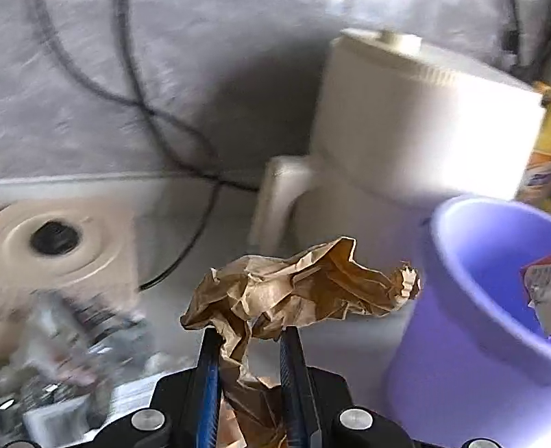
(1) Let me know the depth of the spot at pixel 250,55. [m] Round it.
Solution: Around 0.46 meters
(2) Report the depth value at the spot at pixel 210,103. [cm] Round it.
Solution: Around 48 centimeters
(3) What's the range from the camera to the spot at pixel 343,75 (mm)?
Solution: Around 369 millimeters
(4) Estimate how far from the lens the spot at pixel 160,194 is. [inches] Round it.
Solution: Around 20 inches
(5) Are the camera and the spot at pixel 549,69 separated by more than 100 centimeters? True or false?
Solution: False
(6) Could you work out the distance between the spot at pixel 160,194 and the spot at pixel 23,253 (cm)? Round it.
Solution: Around 19 centimeters
